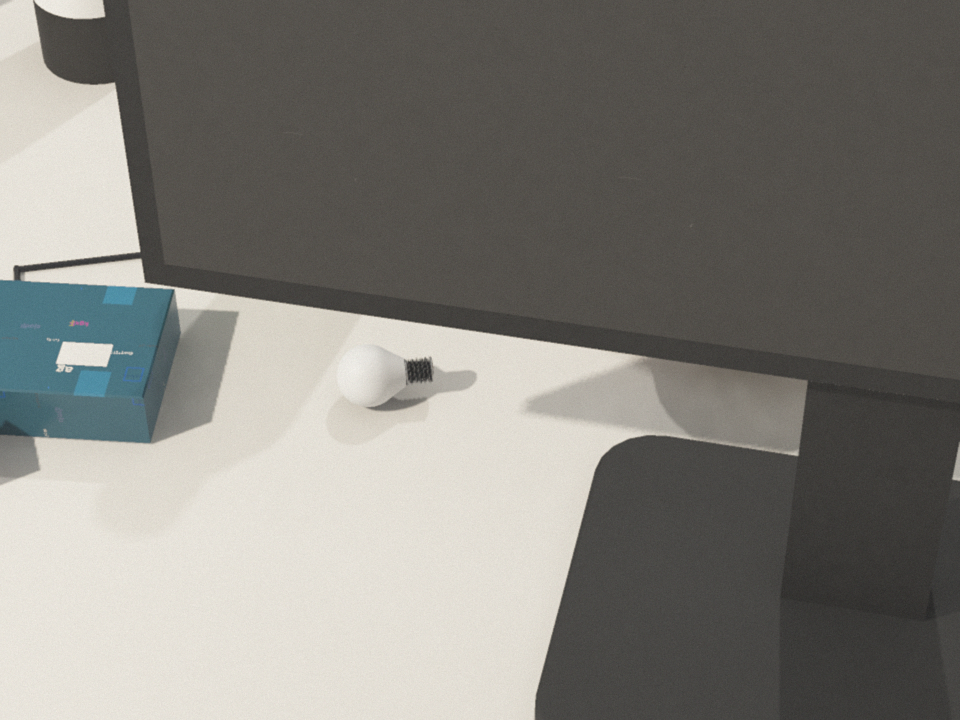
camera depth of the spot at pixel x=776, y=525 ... 34.7 inches
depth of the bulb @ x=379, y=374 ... 36.6 inches
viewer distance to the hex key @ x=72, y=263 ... 39.9 inches
